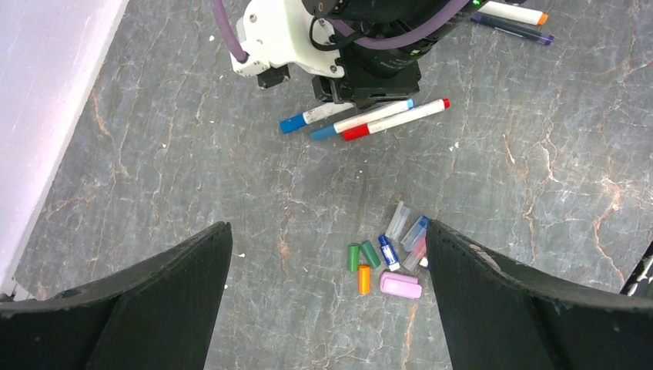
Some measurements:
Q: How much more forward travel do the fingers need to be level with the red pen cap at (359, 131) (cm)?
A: To be level with the red pen cap at (359, 131), the gripper must still advance 21.1 cm.
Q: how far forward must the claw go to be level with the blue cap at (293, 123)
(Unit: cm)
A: The remaining forward travel before the fingers are even with the blue cap at (293, 123) is 22.6 cm.
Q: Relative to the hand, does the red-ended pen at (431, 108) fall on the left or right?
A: In this image, the red-ended pen at (431, 108) sits on the gripper's right.
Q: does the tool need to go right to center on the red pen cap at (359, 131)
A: yes
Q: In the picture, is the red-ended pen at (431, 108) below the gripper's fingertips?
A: No.
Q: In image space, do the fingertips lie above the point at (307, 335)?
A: Yes.
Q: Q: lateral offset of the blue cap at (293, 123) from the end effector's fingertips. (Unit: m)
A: The left/right displacement of the blue cap at (293, 123) relative to the tool tip is 0.041 m to the left.
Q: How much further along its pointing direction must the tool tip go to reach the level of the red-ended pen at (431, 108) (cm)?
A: In the gripper's forward direction, the gap from the tips to the red-ended pen at (431, 108) measures 21.6 cm.
